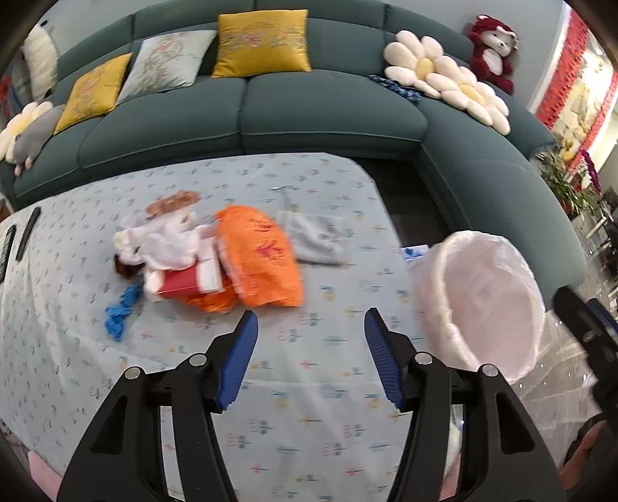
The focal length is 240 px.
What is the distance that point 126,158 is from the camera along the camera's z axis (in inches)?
24.48

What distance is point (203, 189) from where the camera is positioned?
35.3 cm

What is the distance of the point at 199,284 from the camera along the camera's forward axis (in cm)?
21.3

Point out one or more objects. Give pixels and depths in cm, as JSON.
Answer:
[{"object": "table", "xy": [309, 424], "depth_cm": 19.5}]

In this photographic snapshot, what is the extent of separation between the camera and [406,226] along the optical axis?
94.2 centimetres

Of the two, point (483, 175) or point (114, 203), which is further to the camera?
point (483, 175)

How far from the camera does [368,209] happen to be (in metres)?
0.360

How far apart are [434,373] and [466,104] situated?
1.309 metres

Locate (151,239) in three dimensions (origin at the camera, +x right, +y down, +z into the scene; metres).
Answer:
(-0.171, -0.013, 0.216)

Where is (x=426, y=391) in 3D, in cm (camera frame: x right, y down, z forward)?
(3.7, 4.4, 5.9)

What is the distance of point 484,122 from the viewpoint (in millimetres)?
797

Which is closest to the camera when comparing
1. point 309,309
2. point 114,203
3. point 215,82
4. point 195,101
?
point 309,309

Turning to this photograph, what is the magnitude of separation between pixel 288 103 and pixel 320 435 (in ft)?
2.745

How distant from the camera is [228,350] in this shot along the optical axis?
84mm

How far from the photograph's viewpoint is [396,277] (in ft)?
0.980

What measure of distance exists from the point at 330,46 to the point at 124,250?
4.104 ft

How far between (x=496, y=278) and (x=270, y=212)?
0.415m

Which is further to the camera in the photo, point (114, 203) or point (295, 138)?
point (295, 138)
